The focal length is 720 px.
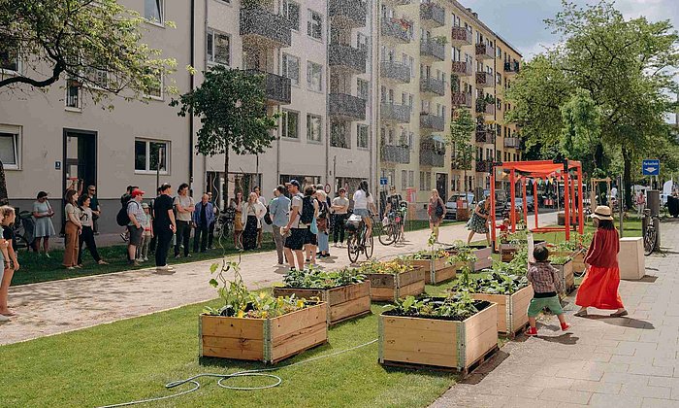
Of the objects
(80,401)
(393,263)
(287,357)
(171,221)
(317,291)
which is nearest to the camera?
(80,401)

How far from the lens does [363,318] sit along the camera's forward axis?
972 centimetres

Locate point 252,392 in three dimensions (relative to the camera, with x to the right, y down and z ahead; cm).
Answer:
(-75, 163, 620)

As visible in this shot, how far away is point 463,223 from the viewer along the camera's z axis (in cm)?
4006

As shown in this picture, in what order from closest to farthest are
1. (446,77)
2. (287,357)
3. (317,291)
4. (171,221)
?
(287,357) → (317,291) → (171,221) → (446,77)

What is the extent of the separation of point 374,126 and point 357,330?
40.4 m

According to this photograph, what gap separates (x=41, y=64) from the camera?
23.8 meters

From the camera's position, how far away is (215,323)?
7.36 m

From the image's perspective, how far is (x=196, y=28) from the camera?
3086cm

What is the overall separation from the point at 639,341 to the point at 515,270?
8.22 feet

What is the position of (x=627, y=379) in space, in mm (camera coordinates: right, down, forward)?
(2739, 1668, 6840)

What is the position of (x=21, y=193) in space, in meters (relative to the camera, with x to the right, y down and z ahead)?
(-10.33, -0.33, 23.36)

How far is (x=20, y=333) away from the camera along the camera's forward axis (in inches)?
352

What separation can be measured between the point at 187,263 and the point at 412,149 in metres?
40.9

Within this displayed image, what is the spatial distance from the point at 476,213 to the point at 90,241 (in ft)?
36.3

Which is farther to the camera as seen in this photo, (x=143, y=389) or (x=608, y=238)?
(x=608, y=238)

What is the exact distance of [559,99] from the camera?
156 feet

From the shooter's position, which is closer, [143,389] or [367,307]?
[143,389]

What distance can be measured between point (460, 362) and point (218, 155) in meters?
25.8

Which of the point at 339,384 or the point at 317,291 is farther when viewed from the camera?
the point at 317,291

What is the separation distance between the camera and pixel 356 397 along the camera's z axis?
6.09 metres

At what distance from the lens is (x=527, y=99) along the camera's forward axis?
48.8 metres

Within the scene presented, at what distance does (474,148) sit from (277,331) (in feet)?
189
